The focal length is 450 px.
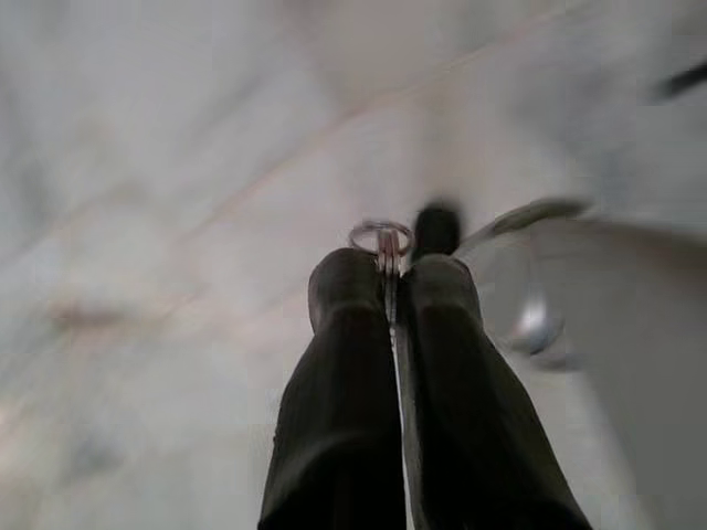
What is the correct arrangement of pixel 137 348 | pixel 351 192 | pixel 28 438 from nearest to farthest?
pixel 351 192 → pixel 137 348 → pixel 28 438

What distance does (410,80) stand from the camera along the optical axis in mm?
581

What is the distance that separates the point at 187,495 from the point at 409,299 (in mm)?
909

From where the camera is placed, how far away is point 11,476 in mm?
843

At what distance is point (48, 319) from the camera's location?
0.732 meters

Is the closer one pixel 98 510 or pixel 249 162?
pixel 249 162

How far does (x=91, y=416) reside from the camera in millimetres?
793

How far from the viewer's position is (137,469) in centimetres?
81.6

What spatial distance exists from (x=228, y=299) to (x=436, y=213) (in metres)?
0.332

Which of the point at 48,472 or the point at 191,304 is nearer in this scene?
the point at 191,304

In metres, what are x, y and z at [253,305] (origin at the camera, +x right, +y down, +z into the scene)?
(-0.159, 0.059, 0.670)

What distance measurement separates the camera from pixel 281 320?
0.673 metres

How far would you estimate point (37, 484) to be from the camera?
84.2 centimetres

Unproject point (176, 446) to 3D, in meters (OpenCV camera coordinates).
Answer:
(-0.328, 0.323, 0.794)

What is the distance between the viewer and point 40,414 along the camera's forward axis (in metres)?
0.801

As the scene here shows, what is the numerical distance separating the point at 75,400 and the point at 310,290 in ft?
2.890

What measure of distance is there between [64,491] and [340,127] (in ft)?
2.785
